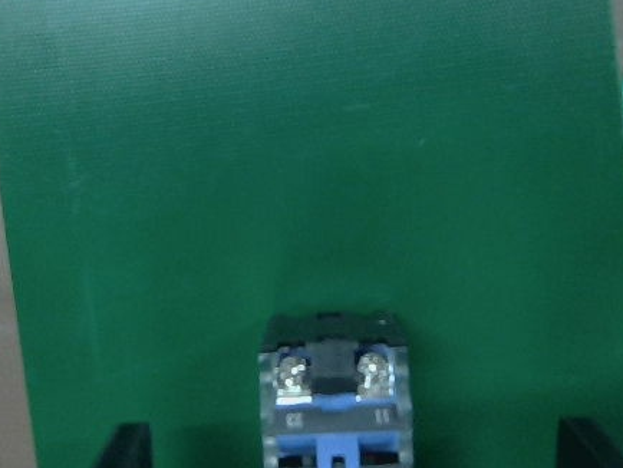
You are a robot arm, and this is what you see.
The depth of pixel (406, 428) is 137 millimeters.
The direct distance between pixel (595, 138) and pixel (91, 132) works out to 117 millimeters.
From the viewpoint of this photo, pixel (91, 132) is 154 millimeters away.
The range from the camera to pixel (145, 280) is 158 millimeters.
